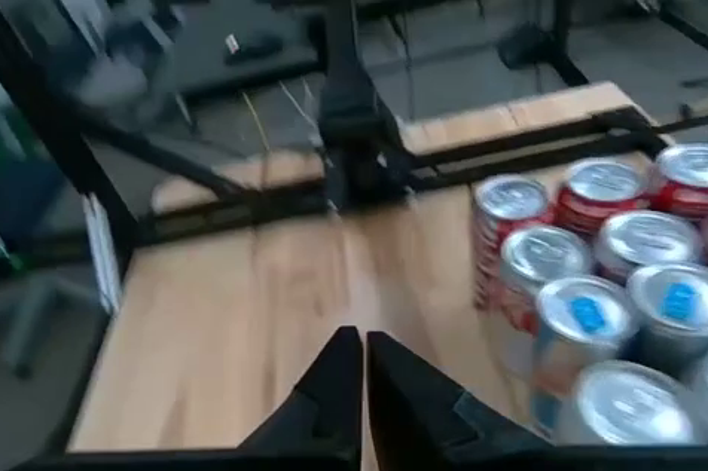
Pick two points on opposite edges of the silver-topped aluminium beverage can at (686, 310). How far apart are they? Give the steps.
Physical span: about 6.1 cm
Edge pixels: (681, 263), (693, 363)
Apparent span = sqrt((693 - 681)^2 + (363 - 263)^2) = 101 px
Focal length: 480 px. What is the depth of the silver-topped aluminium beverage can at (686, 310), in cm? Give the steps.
Distance = focal length * physical span / apparent span = 480 * 6.1 / 101 = 29.0 cm
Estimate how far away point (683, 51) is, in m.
2.25
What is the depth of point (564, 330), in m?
0.28
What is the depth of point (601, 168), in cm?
38.3
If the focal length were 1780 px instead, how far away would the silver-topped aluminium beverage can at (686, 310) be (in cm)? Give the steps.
Distance = focal length * physical span / apparent span = 1780 * 6.1 / 101 = 107.5 cm
